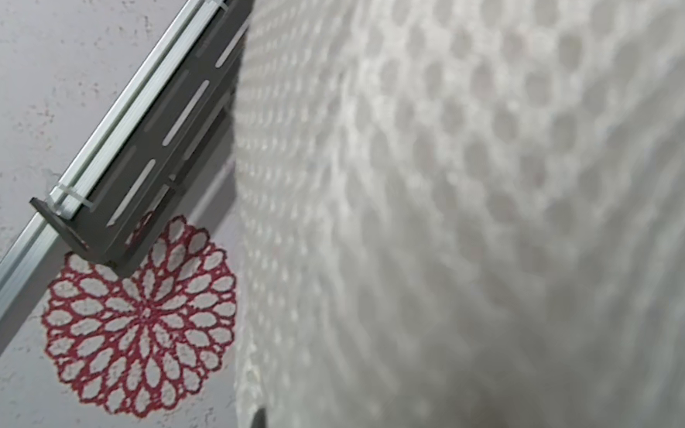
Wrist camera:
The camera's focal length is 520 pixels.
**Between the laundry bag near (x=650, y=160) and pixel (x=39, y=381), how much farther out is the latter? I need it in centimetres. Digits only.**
50.4

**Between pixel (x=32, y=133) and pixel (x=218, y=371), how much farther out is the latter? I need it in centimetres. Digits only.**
12.1

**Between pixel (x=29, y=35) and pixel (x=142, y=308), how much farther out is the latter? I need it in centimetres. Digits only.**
9.5

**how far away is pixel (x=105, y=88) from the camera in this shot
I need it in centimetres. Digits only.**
52.4

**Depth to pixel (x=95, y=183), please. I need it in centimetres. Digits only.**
50.1

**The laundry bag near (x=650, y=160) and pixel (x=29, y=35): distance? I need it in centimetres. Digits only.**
58.3

